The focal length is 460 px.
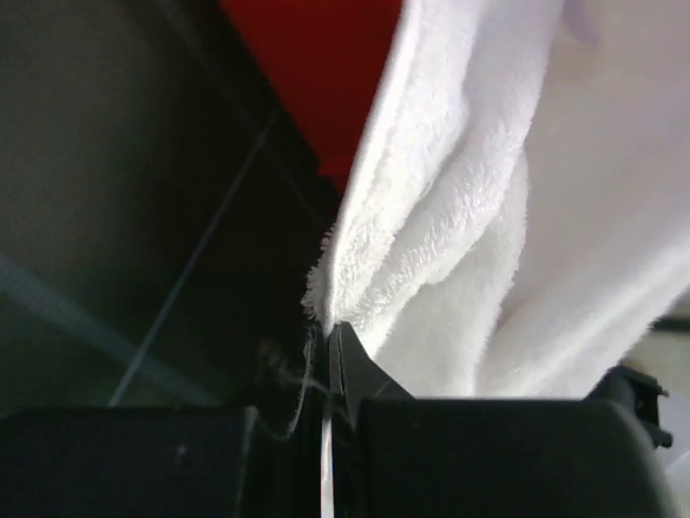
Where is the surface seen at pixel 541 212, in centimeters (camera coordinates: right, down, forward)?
(9.4, -2.2, 22.4)

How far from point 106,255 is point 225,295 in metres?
0.052

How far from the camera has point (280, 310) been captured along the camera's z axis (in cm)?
21.2

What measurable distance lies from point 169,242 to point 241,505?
0.463 feet

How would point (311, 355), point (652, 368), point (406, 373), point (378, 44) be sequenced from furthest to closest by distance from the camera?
point (652, 368), point (406, 373), point (378, 44), point (311, 355)

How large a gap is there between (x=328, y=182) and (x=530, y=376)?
0.137m

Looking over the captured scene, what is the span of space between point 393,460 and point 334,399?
51 mm

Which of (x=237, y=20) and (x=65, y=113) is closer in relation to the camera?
(x=65, y=113)

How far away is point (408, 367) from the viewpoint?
0.201 m

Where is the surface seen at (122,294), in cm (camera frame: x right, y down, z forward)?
(-7.1, 1.1, 14.4)

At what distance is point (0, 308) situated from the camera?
0.115 m

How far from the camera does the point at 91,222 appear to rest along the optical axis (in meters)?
0.136

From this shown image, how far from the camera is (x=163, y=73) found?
157mm

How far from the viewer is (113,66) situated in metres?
0.142

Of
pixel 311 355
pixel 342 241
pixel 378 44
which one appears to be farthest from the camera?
pixel 378 44

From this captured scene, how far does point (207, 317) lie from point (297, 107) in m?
0.105

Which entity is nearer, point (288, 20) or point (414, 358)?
point (288, 20)

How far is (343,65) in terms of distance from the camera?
185 mm

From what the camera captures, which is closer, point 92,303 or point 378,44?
point 92,303

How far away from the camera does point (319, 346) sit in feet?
0.369

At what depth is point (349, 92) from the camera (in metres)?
0.195

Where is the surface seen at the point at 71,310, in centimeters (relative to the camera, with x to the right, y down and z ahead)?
(-7.9, 1.5, 13.0)
